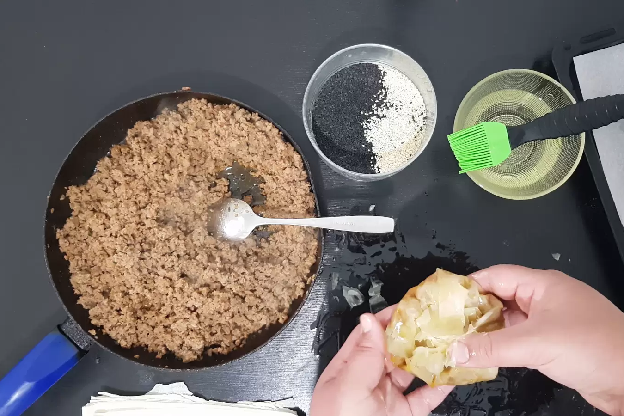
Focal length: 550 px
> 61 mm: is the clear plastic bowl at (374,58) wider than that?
yep
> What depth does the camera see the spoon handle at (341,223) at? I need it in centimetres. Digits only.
52.5
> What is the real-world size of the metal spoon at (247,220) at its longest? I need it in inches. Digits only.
7.1
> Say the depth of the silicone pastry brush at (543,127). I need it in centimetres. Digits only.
51.9
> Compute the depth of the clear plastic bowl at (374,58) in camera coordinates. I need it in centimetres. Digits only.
58.4
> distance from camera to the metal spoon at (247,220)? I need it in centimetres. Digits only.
54.0
